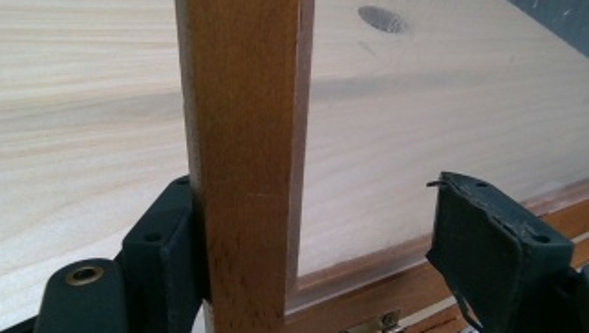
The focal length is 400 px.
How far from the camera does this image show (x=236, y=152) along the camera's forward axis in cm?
6.6

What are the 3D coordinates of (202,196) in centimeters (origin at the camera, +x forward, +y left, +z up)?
(6.8, 1.6, -0.5)

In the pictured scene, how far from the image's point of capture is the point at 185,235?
0.241 feet

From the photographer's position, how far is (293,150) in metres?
0.070

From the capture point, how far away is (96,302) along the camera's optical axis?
59 millimetres

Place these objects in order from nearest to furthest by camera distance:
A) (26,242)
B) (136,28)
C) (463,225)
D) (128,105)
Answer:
(463,225) < (26,242) < (128,105) < (136,28)

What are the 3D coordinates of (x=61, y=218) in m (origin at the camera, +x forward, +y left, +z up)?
(0.167, 0.099, -0.022)

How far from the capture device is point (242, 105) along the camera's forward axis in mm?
63

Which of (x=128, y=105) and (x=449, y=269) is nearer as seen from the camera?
(x=449, y=269)

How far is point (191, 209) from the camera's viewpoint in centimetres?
7.8

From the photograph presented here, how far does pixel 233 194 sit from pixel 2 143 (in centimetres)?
17.1

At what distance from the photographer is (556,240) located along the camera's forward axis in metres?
0.070

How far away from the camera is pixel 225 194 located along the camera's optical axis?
6.8cm

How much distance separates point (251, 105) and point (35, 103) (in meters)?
0.191

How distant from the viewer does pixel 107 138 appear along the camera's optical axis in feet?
0.663

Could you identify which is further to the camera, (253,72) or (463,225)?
(463,225)

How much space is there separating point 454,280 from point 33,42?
0.260 meters

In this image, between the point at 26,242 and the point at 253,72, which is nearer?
the point at 253,72

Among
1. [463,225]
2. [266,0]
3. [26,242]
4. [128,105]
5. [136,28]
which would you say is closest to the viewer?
[266,0]

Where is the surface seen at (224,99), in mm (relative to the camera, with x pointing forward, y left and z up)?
(62, 11, 10)

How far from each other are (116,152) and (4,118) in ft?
0.185

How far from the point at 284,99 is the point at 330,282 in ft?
0.153

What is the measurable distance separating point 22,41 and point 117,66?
0.055 m
